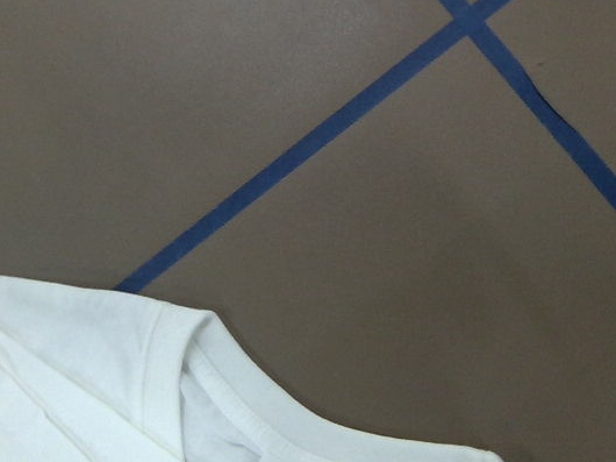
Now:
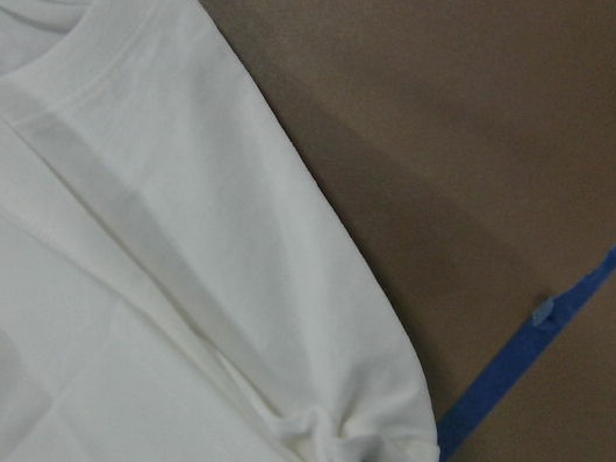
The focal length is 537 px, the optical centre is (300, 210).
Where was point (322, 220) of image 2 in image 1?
out of view
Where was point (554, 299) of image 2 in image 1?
out of view
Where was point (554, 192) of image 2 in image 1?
out of view
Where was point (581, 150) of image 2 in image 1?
out of view
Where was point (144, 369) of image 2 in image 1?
out of view
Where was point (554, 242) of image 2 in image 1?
out of view
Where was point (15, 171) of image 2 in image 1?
out of view
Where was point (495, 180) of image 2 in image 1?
out of view
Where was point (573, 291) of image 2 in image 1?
out of view
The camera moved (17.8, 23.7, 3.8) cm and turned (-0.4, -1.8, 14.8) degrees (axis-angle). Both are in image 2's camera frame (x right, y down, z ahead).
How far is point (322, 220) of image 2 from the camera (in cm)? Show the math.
Match in image 1: out of view, so can't triangulate
Depth ≈ 17.9 cm
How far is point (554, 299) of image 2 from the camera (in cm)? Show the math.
Match in image 1: out of view, so can't triangulate
Depth ≈ 17.5 cm
